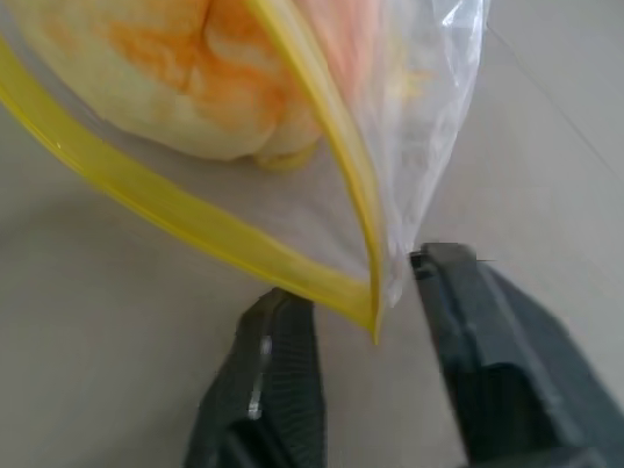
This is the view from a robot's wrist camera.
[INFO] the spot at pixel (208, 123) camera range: 10 cm
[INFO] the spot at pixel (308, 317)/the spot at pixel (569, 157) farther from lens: the spot at pixel (569, 157)
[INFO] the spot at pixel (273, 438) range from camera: 6 cm
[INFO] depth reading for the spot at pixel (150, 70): 9 cm
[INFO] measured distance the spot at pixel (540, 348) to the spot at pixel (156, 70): 8 cm
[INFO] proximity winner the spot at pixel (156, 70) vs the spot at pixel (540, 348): the spot at pixel (540, 348)
